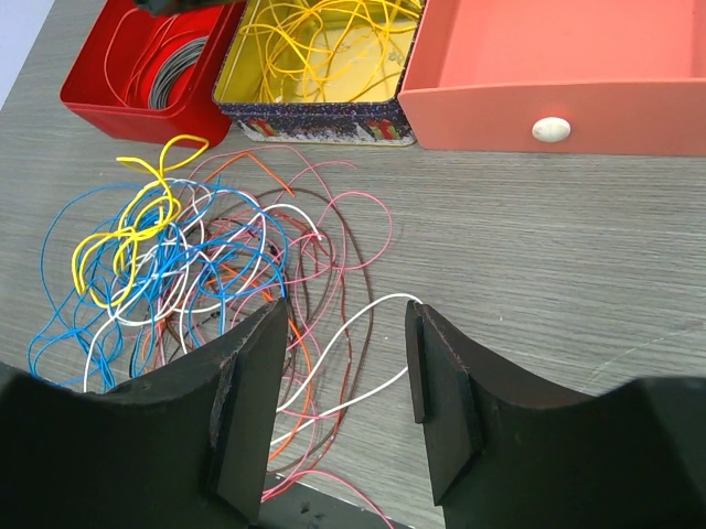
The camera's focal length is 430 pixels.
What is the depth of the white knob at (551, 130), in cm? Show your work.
True span ≈ 2.2 cm
Endpoints: (532, 130), (570, 130)
Apparent span = 570 − 532 = 38 px
Distance from the camera = focal length × true span ÷ apparent span = 430 × 2.2 ÷ 38 = 24.9 cm
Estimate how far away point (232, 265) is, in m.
0.36
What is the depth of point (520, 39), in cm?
32.6
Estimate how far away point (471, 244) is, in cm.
29.3
